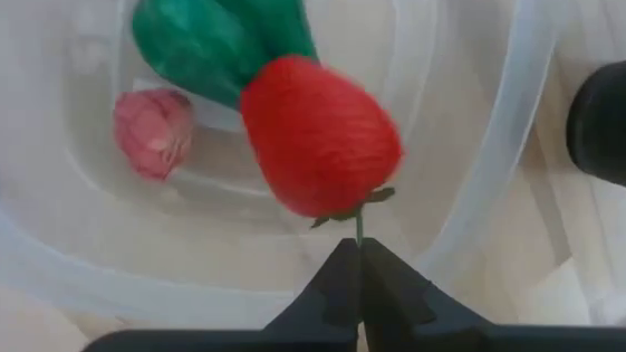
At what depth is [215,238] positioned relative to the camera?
6.03 inches

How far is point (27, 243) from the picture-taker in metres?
0.134

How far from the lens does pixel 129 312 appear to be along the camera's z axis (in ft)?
0.490

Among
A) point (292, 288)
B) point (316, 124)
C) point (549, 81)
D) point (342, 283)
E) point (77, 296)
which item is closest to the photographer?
point (342, 283)

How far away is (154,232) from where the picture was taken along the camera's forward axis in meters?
0.146

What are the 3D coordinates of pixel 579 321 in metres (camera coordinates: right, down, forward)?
(0.182, 0.099, 0.236)

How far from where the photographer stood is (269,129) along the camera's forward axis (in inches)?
4.06

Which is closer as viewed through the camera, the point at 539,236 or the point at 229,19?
the point at 229,19

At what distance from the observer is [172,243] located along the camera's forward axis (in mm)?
149

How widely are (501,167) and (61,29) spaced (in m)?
0.200

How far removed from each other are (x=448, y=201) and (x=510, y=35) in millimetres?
87

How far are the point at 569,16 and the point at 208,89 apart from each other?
187mm

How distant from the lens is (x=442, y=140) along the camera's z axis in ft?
0.573

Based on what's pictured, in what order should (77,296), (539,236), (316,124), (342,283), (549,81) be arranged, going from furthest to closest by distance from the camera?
(539,236)
(549,81)
(77,296)
(316,124)
(342,283)

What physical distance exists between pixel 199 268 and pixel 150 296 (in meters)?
0.022

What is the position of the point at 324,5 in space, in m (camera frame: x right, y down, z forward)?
(0.005, -0.068, 0.146)

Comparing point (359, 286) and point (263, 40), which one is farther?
point (263, 40)

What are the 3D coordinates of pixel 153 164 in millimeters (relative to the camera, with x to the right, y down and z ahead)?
(-51, -4, 120)

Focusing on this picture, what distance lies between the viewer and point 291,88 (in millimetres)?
101

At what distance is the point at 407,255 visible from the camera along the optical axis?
0.183 m

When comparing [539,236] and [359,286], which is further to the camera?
[539,236]

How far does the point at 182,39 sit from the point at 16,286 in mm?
112

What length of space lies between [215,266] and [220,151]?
0.049 metres
